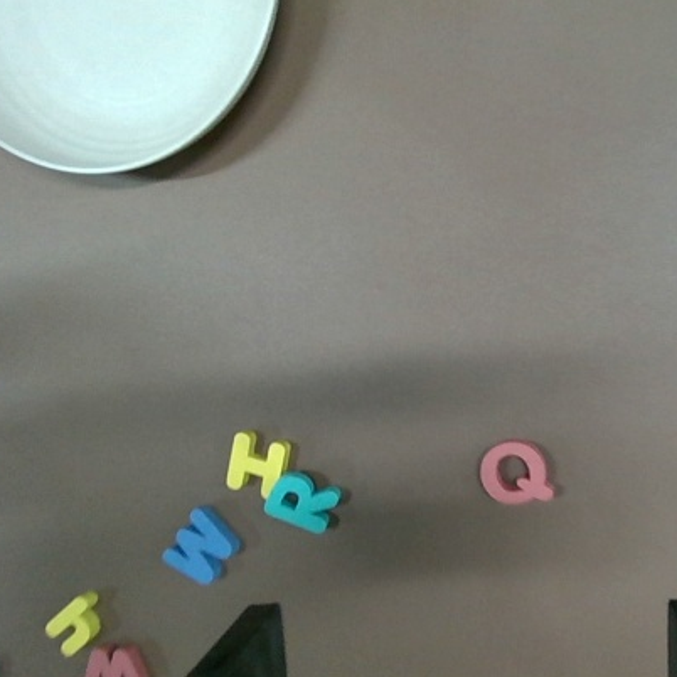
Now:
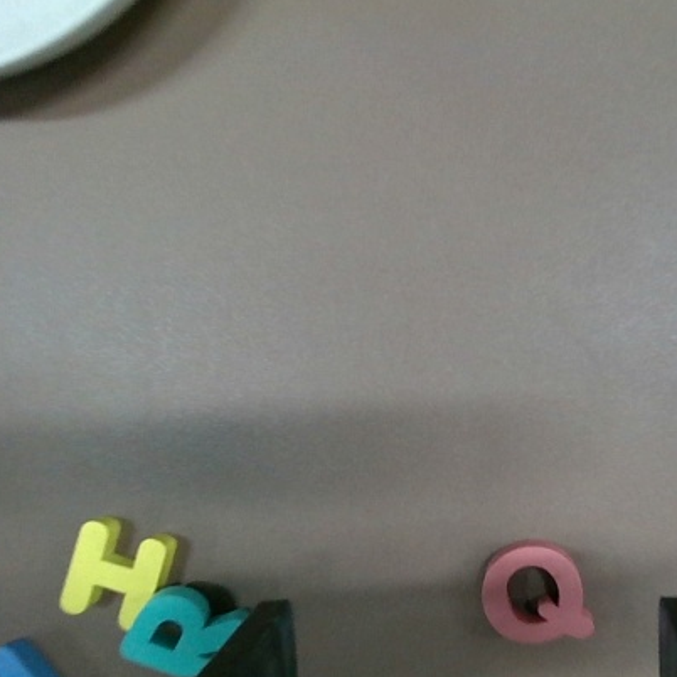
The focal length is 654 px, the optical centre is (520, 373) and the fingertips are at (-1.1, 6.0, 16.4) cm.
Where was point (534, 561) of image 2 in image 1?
[513, 452]
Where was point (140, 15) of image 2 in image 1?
[245, 98]
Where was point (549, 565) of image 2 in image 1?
[523, 454]
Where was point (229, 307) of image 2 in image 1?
[312, 293]
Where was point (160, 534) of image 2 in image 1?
[281, 440]
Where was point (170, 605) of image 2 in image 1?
[290, 483]
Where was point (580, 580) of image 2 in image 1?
[544, 463]
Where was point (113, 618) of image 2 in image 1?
[258, 491]
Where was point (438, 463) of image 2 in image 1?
[450, 390]
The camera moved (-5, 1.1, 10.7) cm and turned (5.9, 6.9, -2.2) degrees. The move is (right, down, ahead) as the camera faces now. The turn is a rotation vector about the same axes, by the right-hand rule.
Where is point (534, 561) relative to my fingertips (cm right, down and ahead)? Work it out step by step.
Match in image 1: (513, 452)
Lens distortion: small
Corrected for the turn = (513, 452) rotated by (-5.9, -6.9, 2.2) degrees = (428, 521)
Parallax in x = 428 − 534 = -106 px
Pixels from centre = 428 − 520 = -92 px
Depth = (focal length × move right − pixels from centre × move ahead) / parallax = (654 × (-5) − (-92) × 10.7) / (-106) = (-3270 − (-984.4)) / (-106) = -2285.6 / (-106) = 21.6 cm
Right of the camera = (x − centre x) × depth / focal length = (534 − 520) × 21.6 / 654 = 0.5 cm
Down from the camera = (y − centre y) × depth / focal length = (561 − 373) × 21.6 / 654 = 6.2 cm
Offset = (right, down, depth) − fingertips = (0.5, 6.2, 21.6) − (-1.1, 6.0, 16.4) = (1.6, 0.2, 5.2) cm
Between the fingers? no
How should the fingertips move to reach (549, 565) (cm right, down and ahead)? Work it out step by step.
Match in image 1: (523, 454)
Lens distortion: small
Corrected for the turn = (523, 454) rotated by (-5.9, -6.9, 2.2) degrees = (439, 523)
Parallax in x = 439 − 549 = -110 px
Pixels from centre = 439 − 520 = -81 px
Depth = (focal length × move right − pixels from centre × move ahead) / parallax = (654 × (-5) − (-81) × 10.7) / (-110) = (-3270 − (-866.7)) / (-110) = -2403.3 / (-110) = 21.8 cm
Right of the camera = (x − centre x) × depth / focal length = (549 − 520) × 21.8 / 654 = 1.0 cm
Down from the camera = (y − centre y) × depth / focal length = (565 − 373) × 21.8 / 654 = 6.4 cm
Offset = (right, down, depth) − fingertips = (1.0, 6.4, 21.8) − (-1.1, 6.0, 16.4) = (2.1, 0.4, 5.4) cm
Between the fingers? no
